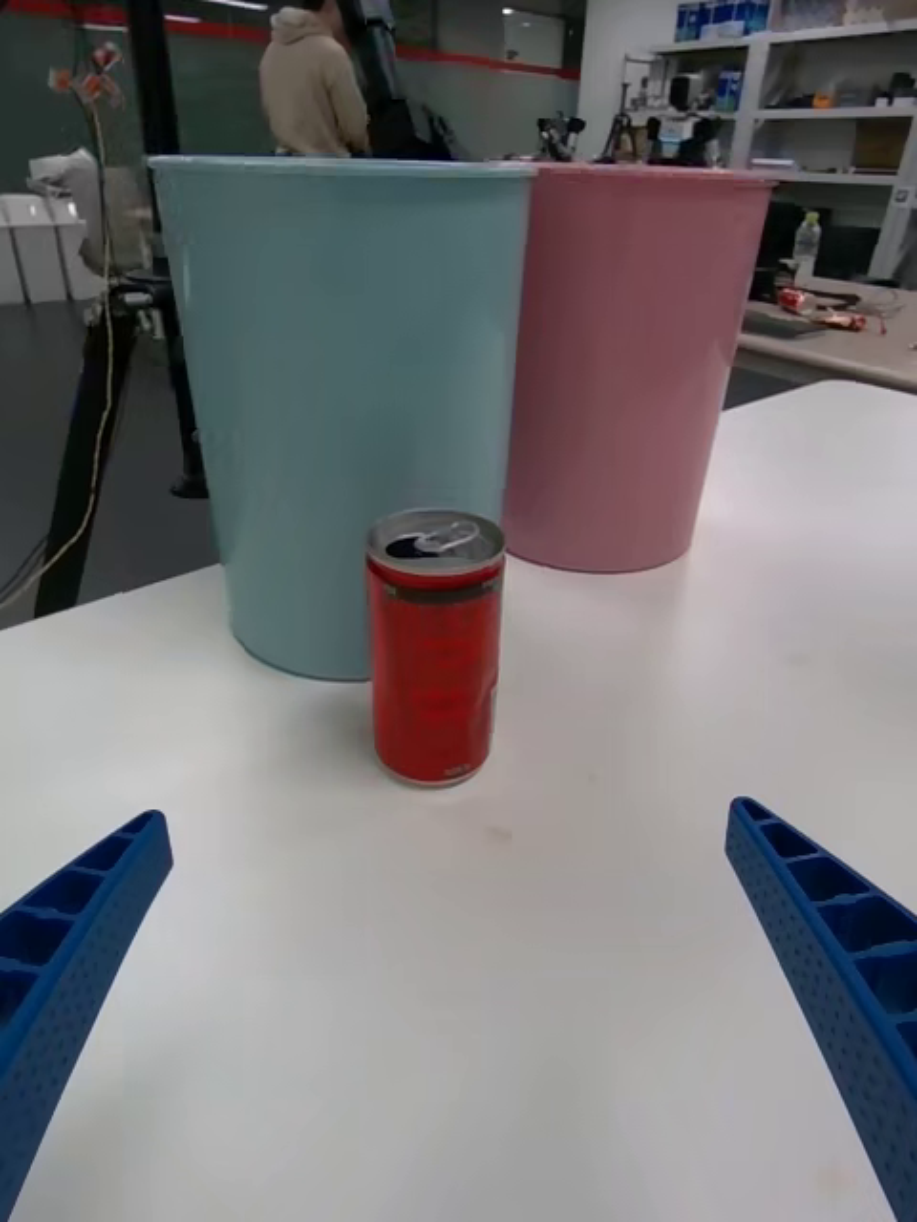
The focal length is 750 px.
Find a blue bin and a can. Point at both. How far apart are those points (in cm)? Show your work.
Blue bin: at (341, 401), depth ≈ 29.5 cm
Can: at (436, 646), depth ≈ 27.3 cm
Offset in the image plane ≈ 10.3 cm
Depth offset = 29.5 - 27.3 = 2.2 cm
Distance = √(offset in the image plane² + depth offset²) = √(10.3² + 2.2²) = 10.5 cm
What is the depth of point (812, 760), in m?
0.33
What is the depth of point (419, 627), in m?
0.27
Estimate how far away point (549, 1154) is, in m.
0.19
